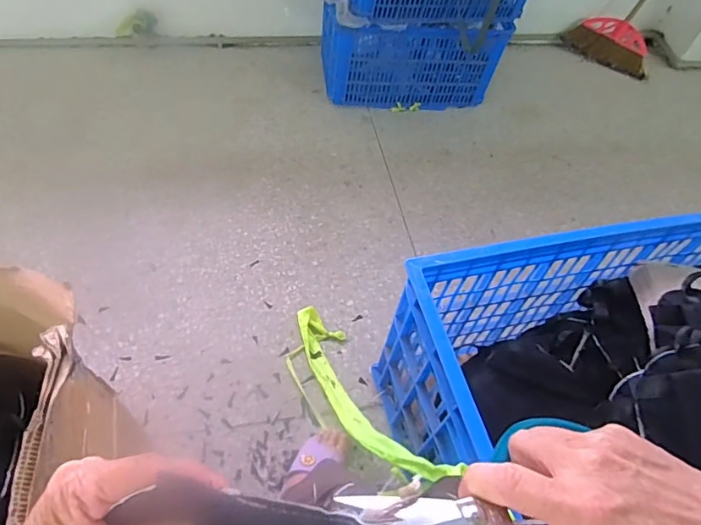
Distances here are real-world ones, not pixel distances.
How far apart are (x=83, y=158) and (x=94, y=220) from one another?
0.256 m

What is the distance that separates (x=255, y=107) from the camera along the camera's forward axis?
1.651 meters

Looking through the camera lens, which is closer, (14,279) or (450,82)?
(14,279)

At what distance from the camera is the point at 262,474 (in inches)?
39.64

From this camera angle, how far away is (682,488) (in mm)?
244

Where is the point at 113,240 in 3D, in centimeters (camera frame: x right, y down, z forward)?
(-66.5, -6.4, 130.4)

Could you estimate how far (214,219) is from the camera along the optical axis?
1.376m

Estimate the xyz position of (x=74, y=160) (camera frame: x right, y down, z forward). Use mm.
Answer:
(-870, -324, 1435)

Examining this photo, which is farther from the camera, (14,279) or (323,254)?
(323,254)

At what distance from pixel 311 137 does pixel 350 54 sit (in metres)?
0.312

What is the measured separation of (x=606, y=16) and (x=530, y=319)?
172.0 cm

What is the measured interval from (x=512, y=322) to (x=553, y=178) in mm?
741

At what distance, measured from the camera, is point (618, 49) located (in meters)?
2.085

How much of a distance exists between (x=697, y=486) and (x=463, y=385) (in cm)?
45.0

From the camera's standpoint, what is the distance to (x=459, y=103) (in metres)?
1.807

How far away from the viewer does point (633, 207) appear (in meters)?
1.543

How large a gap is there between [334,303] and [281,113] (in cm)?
78.2

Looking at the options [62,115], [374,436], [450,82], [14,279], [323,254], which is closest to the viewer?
[14,279]

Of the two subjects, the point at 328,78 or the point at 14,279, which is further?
the point at 328,78

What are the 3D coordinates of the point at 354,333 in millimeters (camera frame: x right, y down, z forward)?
(7, 170, 1219)

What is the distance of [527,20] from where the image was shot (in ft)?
6.981

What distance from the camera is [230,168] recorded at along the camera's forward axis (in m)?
1.496

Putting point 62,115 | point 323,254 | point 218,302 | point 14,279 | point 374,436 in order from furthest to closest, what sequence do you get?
point 62,115 > point 323,254 > point 218,302 > point 374,436 > point 14,279
